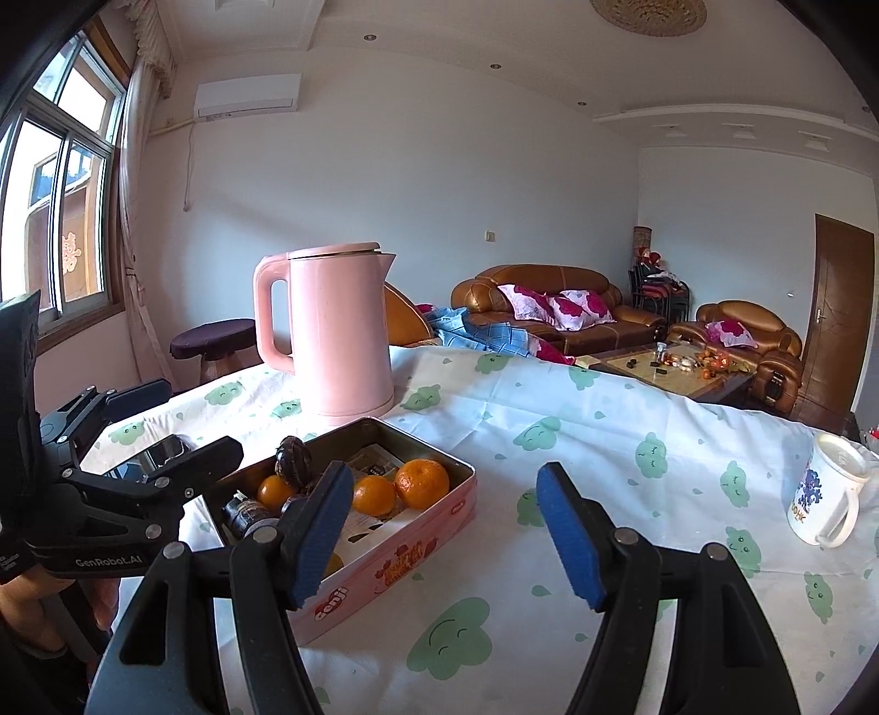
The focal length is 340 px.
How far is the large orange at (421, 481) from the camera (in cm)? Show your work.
Actual size ≈ 4.5 cm
Edges: (400, 495), (444, 468)
Size in the image = √((444 - 400)² + (495 - 468)²) = 52 px
Depth = focal length × actual size / size in the image = 340 × 4.5 / 52 = 29.4 cm
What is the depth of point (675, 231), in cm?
325.0
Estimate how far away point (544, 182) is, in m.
2.90
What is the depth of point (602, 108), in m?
2.55
